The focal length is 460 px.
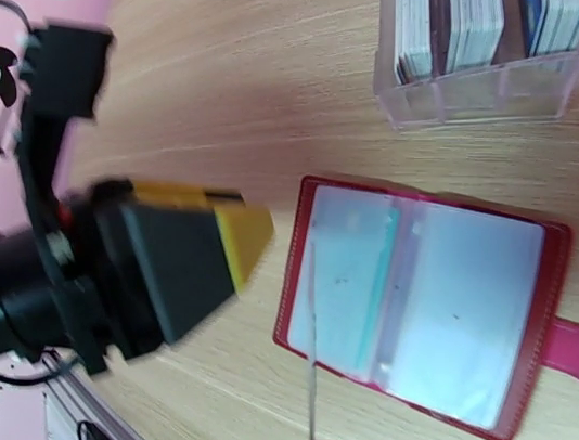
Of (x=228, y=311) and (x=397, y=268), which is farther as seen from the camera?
(x=228, y=311)

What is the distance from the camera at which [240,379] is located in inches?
11.87

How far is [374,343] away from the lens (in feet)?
0.736

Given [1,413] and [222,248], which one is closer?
[222,248]

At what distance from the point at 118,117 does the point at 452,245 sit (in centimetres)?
41.5

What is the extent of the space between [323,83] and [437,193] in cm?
10.7

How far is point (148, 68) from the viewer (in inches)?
17.84

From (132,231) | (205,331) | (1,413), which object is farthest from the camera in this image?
(1,413)

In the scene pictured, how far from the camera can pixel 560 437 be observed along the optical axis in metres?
0.159

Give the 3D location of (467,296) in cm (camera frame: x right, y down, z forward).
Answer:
(8.1, 3.4, 19.4)

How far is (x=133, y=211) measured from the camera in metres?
0.161

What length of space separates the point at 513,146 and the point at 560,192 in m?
0.032

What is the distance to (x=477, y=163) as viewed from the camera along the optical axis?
0.676 feet

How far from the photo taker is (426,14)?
6.64 inches

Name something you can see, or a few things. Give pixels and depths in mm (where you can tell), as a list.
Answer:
- single card (310, 332)
- clear rack (483, 93)
- table (217, 27): 370 mm
- holder (423, 305): 208 mm

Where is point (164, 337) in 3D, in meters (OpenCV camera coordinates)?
(-0.052, 0.048, 0.178)

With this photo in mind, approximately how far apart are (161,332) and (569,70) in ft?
0.634

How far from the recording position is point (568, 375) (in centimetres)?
16.2
